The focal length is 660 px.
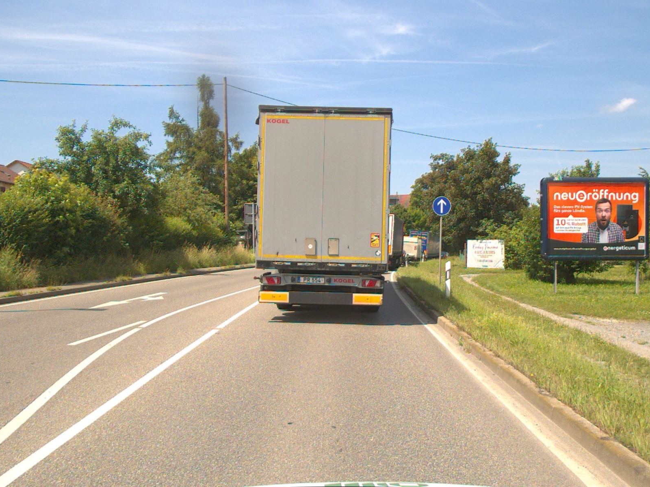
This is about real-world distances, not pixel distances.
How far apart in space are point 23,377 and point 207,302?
29.9ft

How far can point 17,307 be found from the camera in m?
14.4

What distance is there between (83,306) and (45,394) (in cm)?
873

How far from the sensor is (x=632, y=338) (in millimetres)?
13660

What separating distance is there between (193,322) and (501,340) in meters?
5.93

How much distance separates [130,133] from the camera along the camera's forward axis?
93.1ft

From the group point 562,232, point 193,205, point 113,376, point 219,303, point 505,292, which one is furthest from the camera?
point 193,205

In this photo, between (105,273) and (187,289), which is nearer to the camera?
(187,289)

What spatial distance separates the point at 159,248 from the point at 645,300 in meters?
20.8

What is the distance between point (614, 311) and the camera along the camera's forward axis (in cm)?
1870

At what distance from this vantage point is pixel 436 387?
23.2ft

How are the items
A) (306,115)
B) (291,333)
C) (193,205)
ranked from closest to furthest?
(291,333) < (306,115) < (193,205)

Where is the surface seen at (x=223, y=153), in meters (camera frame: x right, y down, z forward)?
(-8.31, -7.04, 53.77)

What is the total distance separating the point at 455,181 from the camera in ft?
154

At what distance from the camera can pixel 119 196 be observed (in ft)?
87.6

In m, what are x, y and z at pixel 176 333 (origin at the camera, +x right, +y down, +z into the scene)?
(-2.46, 1.43, 10.96)

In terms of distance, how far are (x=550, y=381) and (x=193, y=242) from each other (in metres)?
31.5

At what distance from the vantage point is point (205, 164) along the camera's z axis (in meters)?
50.1

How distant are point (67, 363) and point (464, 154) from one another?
142 feet

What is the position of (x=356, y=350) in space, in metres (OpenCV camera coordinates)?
(0.45, 1.46, 9.37)

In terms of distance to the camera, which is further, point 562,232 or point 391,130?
point 562,232

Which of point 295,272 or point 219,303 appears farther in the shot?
point 219,303

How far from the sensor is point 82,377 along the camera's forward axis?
7.50 meters
